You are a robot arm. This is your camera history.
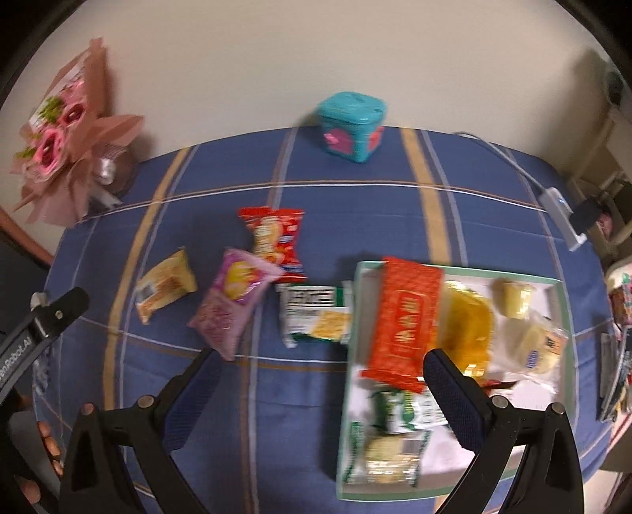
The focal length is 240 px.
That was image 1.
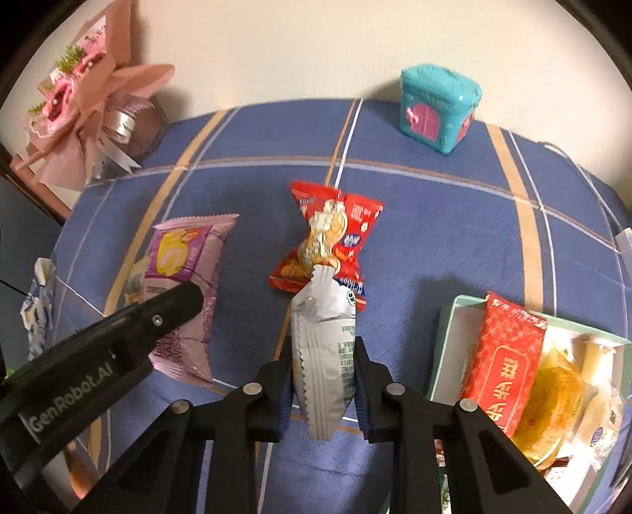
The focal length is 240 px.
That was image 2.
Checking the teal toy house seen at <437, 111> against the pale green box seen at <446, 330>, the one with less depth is the pale green box.
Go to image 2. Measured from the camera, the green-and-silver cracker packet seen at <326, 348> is 9 cm away.
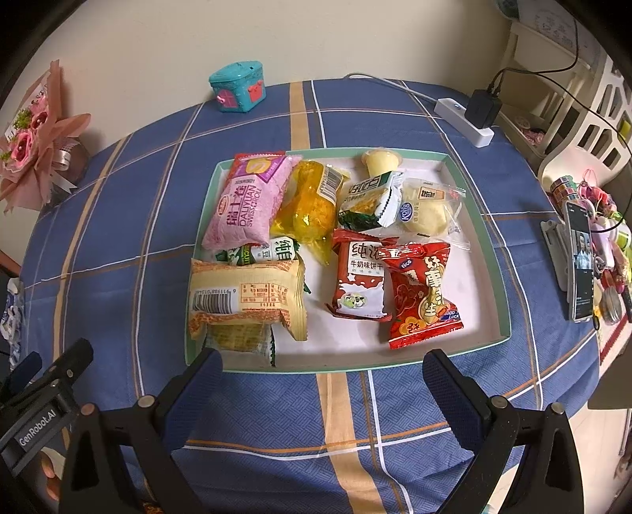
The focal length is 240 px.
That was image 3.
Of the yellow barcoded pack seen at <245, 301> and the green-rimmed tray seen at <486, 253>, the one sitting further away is the green-rimmed tray.
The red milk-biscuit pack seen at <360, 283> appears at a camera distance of 19 cm.
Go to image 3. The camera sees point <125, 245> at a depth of 25 cm.
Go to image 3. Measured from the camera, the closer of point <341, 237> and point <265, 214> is point <265, 214>.
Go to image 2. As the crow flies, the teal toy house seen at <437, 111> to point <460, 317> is 20 cm.
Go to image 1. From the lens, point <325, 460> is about 18 cm away.
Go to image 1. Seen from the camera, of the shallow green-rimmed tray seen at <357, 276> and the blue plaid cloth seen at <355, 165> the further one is the blue plaid cloth.
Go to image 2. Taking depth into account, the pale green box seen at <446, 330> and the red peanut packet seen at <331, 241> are 9 cm apart.
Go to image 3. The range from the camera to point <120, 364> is 19 cm.
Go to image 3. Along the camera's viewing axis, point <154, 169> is 30 cm out.
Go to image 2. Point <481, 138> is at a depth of 23 cm.
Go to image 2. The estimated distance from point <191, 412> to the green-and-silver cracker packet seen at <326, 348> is 5 cm.
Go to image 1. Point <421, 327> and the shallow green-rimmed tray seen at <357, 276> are 8 cm apart.
